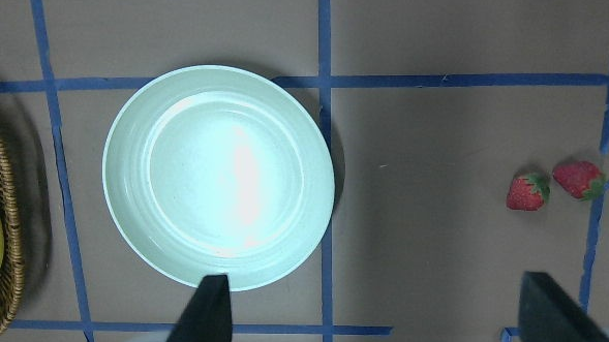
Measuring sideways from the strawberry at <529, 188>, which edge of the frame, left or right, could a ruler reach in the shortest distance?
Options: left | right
right
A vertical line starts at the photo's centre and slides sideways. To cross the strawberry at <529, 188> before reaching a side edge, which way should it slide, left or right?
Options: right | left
right
